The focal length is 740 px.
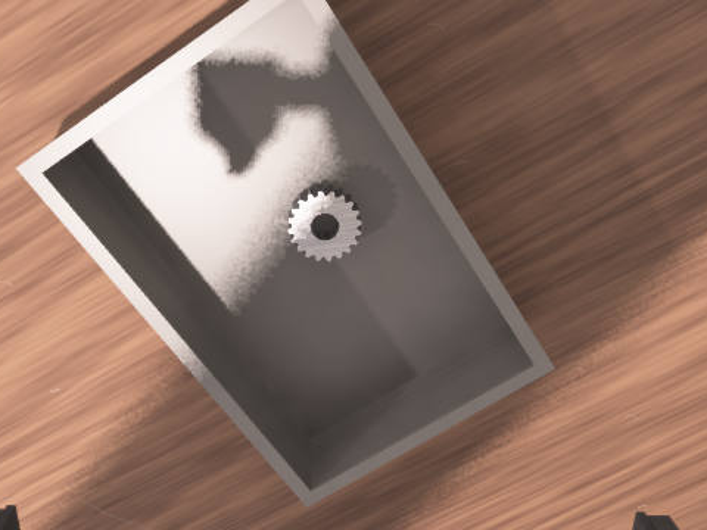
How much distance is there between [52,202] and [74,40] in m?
0.051

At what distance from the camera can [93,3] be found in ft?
0.698

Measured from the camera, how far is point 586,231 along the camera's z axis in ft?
0.822

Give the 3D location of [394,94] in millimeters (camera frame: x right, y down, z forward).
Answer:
(12, -53, 229)

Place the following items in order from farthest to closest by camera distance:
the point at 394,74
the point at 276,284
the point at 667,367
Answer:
the point at 667,367 → the point at 276,284 → the point at 394,74

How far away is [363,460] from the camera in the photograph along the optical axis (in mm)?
242

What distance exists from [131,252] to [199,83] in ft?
0.180

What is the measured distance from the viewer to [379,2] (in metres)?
0.218

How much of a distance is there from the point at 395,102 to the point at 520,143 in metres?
0.043

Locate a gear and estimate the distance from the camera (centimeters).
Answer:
(324, 239), 23.4 centimeters

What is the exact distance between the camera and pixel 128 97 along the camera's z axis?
19.2cm

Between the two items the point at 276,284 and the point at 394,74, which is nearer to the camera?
the point at 394,74

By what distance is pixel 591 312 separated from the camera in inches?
10.33

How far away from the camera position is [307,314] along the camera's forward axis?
0.252 metres

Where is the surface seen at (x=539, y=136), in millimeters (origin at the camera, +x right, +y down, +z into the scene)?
(59, -41, 237)

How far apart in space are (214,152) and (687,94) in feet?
0.490

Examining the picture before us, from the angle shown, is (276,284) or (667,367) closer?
(276,284)

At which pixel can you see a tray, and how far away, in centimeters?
[236, 268], 24.4 centimeters

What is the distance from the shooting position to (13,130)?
0.738 ft
